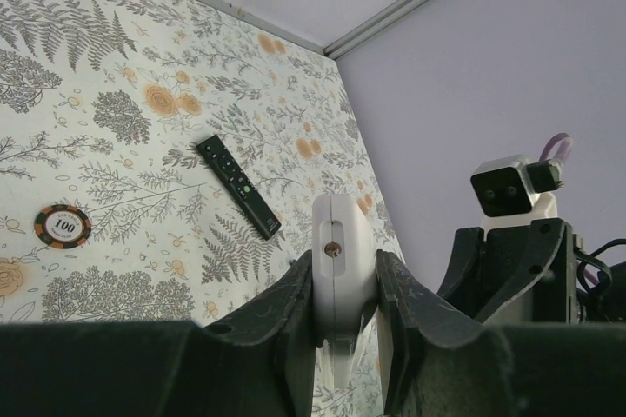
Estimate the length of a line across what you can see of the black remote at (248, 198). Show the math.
Actual size ≈ 14.8 cm
Edges: (205, 141), (274, 233)
Apparent size = √((274 - 205)² + (233 - 141)²) = 115 px
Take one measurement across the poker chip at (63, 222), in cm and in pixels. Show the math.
Actual size ≈ 3.8 cm
Edges: (63, 205), (63, 248)
Apparent size = 248 - 205 = 43 px
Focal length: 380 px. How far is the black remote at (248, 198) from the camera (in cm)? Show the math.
Distance from the camera = focal length × actual size / apparent size = 380 × 14.8 / 115 = 48.9 cm
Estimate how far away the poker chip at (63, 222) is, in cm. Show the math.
Distance from the camera = focal length × actual size / apparent size = 380 × 3.8 / 43 = 33.6 cm
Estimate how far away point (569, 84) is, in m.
0.695
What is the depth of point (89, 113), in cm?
36.9
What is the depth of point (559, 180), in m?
0.277
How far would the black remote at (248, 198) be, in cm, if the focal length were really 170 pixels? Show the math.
Distance from the camera = focal length × actual size / apparent size = 170 × 14.8 / 115 = 21.9 cm
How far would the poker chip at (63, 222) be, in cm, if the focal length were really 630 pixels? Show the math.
Distance from the camera = focal length × actual size / apparent size = 630 × 3.8 / 43 = 55.7 cm
